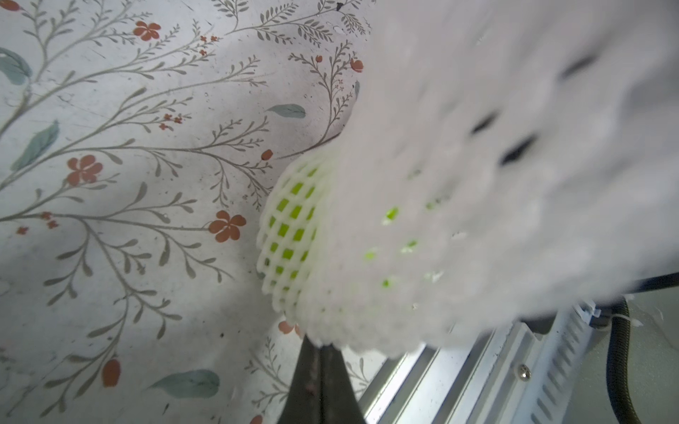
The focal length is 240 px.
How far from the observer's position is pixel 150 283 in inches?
4.58

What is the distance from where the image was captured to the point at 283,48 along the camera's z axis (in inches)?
6.69

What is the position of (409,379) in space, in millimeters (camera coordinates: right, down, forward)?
(53, 97, 144)

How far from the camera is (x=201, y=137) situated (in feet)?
0.457

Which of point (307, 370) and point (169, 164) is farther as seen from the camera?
point (169, 164)

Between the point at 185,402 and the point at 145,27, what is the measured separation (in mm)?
196

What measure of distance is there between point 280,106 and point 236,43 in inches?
1.96

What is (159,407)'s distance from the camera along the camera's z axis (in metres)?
0.107

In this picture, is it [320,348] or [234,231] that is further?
[234,231]

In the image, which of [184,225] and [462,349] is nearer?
[184,225]

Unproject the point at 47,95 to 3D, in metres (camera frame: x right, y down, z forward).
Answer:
(-0.140, -0.055, 0.121)

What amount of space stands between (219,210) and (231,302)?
0.047 meters

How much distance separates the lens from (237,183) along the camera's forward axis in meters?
0.140

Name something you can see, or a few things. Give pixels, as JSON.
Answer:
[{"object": "apple", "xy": [289, 220]}]

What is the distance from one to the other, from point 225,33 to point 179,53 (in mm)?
33

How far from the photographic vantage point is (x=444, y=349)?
156mm

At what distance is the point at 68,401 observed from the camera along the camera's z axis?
9.9 cm

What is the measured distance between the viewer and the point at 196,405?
0.112 meters
